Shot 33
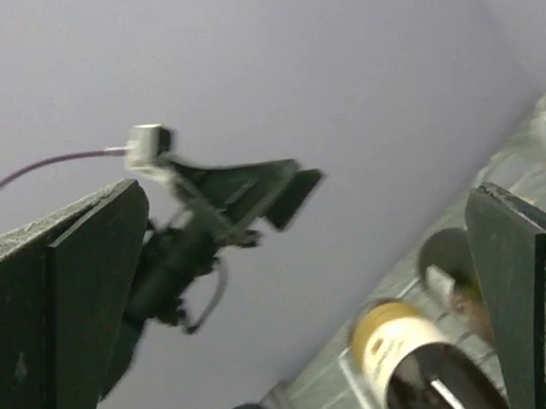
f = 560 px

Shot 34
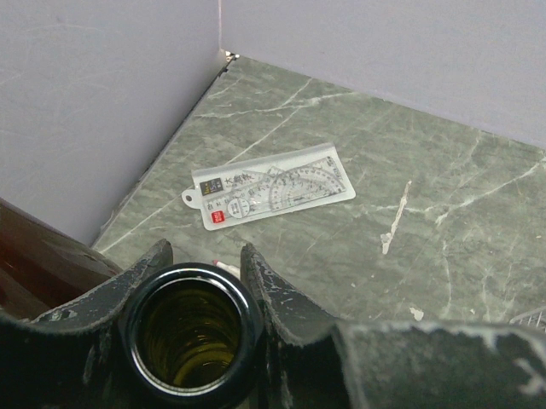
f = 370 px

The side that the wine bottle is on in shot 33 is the right.
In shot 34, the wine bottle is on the left.
